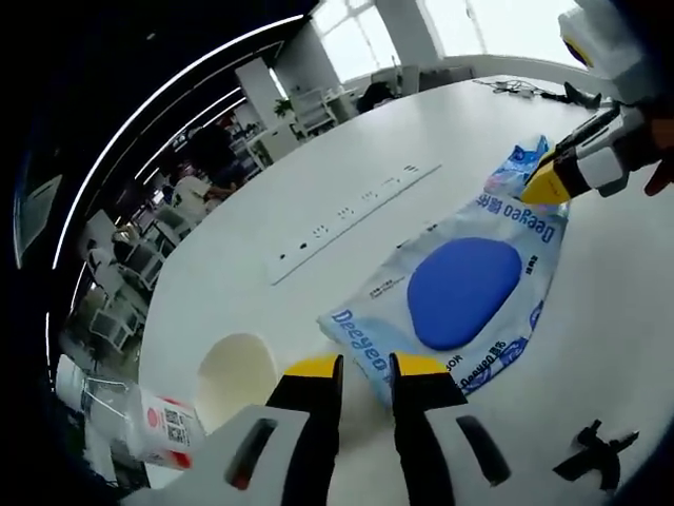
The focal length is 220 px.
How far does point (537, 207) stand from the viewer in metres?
0.156

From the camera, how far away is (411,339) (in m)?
0.147

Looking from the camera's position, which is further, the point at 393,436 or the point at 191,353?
the point at 191,353

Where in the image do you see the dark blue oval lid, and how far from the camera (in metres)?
(464, 290), 0.153 metres

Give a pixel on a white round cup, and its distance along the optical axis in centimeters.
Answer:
[237,376], 11.1 centimeters

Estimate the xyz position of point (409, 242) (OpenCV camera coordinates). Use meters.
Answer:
(0.045, -0.016, 0.199)

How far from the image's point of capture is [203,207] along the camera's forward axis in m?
1.827

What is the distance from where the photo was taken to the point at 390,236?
0.784ft

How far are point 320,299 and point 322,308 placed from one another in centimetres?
1.2

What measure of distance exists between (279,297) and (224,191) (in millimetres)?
2332

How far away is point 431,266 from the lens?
0.176 metres

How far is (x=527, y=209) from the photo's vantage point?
0.533 ft

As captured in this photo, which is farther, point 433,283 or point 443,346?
point 433,283

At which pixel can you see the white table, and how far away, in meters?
(348, 158), 0.443 meters

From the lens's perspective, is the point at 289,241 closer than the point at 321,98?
Yes

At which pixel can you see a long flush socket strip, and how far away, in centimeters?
(353, 221), 28.1 centimeters

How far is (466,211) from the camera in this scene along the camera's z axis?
0.202m

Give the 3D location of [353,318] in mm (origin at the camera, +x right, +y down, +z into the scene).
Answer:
(-5, 44, 165)

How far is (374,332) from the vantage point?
15.6 cm

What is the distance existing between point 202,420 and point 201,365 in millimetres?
39

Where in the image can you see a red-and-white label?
[158,422]

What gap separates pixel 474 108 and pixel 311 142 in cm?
55.2
